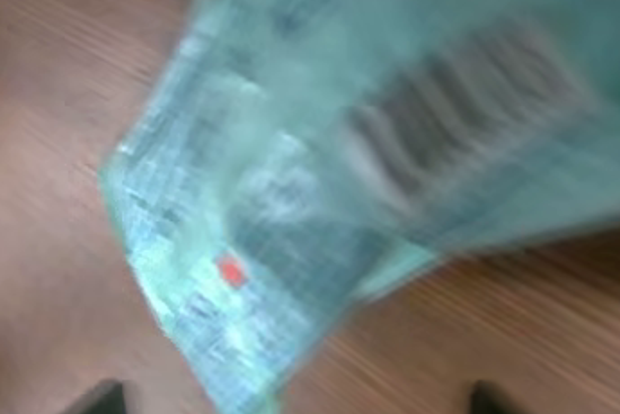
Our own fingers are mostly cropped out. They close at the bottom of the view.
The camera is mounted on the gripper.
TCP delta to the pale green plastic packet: right: 2.2 cm, up: 6.4 cm and back: 0.2 cm
